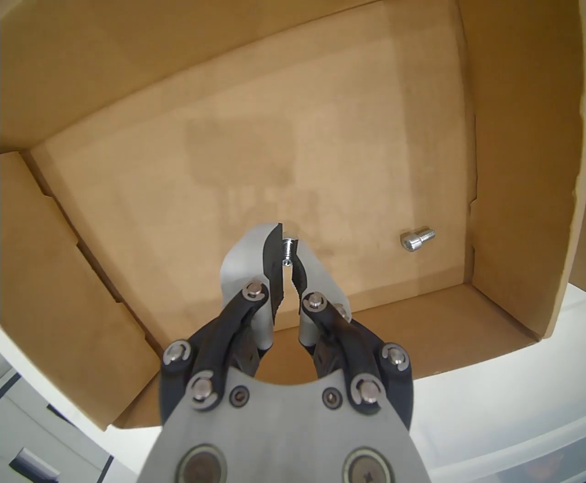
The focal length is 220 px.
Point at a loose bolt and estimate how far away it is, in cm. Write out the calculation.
Position in the image: (416, 238)
Opposite edges: (401, 244), (435, 235)
Apparent size = sqrt((435 - 401)^2 + (244 - 235)^2) = 35 px
Actual size: about 2.4 cm
Depth = focal length * actual size / apparent size = 220 * 2.4 / 35 = 15.1 cm
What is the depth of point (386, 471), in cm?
4.5
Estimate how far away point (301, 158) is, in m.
0.142
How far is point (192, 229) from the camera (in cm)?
16.0
